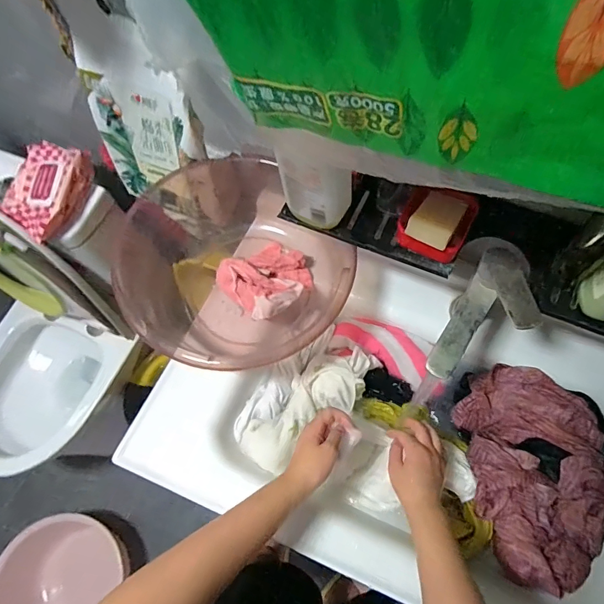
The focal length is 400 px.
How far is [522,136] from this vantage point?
0.24 metres

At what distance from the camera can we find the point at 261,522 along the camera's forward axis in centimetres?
41.8

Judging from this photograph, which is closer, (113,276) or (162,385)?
(162,385)

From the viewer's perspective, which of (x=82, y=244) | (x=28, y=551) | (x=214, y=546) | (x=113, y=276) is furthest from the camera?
(x=28, y=551)

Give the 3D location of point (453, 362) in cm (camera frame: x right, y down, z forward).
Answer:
(19.2, 7.9, 47.8)

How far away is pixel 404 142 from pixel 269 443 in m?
0.48

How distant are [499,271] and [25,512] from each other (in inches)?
64.10

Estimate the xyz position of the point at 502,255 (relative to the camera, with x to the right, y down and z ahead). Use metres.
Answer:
(0.252, -0.055, 0.483)

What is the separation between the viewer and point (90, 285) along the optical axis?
97.0 centimetres

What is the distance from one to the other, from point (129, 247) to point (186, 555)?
79.4 centimetres

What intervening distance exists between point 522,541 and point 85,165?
3.306ft

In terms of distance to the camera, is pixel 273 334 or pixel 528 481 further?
pixel 273 334

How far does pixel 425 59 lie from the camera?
0.715 ft

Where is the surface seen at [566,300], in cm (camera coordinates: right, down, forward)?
(33.9, 0.0, 47.7)

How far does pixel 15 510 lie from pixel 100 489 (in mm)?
244

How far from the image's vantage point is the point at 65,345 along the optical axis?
4.229 ft

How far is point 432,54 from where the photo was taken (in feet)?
0.70

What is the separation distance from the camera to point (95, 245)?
0.93m

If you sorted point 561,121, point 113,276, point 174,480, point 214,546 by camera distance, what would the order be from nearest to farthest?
point 561,121
point 214,546
point 174,480
point 113,276

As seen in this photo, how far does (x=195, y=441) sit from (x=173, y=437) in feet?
0.11

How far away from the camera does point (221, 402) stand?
659mm

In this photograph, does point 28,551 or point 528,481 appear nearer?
point 528,481

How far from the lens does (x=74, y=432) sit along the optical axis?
1.04m
